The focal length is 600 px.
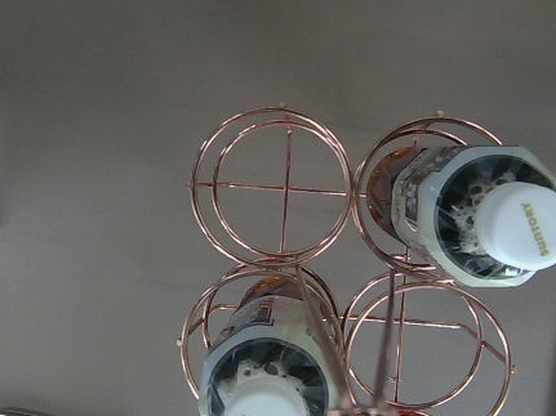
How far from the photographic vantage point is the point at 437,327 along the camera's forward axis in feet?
1.725

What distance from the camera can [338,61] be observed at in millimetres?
489

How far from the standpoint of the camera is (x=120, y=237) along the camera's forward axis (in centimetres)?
55.3

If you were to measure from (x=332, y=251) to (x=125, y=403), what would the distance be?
257 mm

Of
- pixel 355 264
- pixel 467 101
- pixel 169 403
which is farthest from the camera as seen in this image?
pixel 169 403

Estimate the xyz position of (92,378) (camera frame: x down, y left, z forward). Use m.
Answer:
(0.166, 0.181, 0.590)

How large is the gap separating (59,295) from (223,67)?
26.8cm

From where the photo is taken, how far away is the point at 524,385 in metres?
0.525

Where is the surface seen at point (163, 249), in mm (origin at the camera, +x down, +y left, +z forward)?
(38, 104, 549)

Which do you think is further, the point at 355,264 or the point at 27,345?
the point at 27,345

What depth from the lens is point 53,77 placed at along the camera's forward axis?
530 mm

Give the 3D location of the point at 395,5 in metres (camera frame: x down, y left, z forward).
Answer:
(-0.161, -0.093, 0.473)

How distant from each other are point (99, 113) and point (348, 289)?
0.880 ft

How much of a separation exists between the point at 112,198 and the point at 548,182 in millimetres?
396

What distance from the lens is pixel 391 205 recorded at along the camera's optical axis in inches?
14.45

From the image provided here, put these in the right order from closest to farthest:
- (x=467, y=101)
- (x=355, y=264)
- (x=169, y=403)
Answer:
(x=467, y=101) < (x=355, y=264) < (x=169, y=403)

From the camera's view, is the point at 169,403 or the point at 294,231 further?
the point at 169,403

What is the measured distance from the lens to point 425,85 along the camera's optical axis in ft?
1.584

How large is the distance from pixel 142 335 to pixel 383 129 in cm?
29.5

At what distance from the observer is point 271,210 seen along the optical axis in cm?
52.6

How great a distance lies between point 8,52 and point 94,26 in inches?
3.32

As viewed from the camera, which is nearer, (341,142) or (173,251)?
(341,142)

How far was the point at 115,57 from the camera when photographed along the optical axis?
517 millimetres
